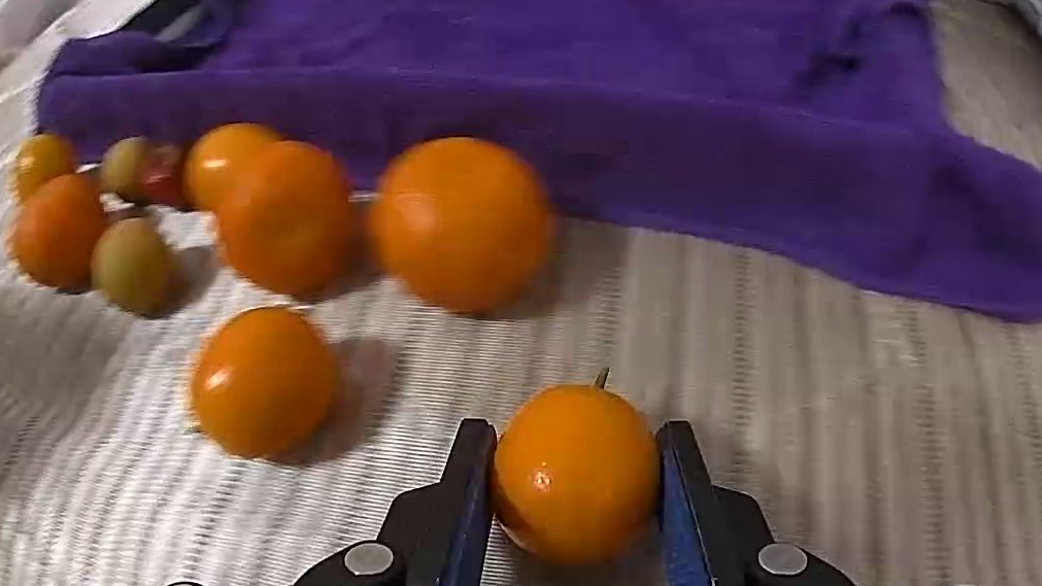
> I need the width of the big orange. Answer in a sentence.
It's about 4.4 cm across.
> How far is it from the big orange at x=461, y=223 over to the striped bedspread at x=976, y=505? Tell me briefly.
~13.0 cm
> Depth of the purple towel from the viewer? Answer in a sentence.
The depth is 22.6 cm.
